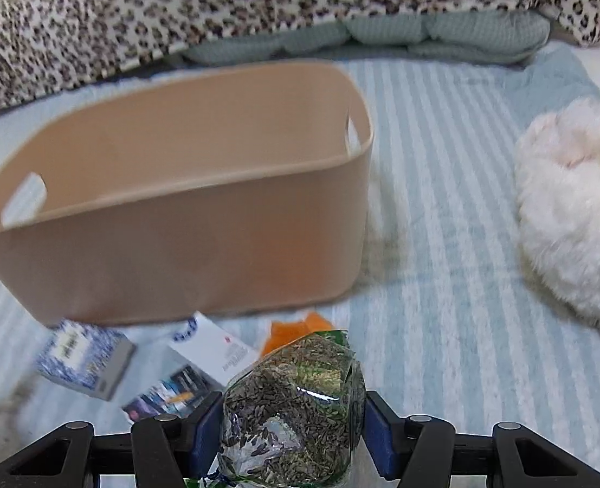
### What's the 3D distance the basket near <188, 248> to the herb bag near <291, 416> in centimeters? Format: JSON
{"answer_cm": 14.0}

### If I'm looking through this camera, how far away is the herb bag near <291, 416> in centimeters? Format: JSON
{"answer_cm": 11.2}

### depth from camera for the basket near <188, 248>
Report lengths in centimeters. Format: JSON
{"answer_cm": 22.8}

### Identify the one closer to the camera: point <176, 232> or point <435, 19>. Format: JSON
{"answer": "point <176, 232>"}

